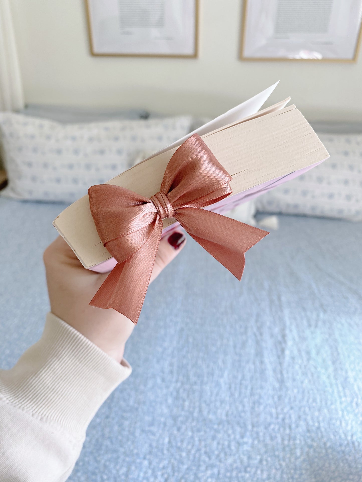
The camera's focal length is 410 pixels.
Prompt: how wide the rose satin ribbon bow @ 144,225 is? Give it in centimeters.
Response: About 13.7 centimetres

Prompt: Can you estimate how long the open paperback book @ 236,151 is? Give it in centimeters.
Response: About 20.5 centimetres

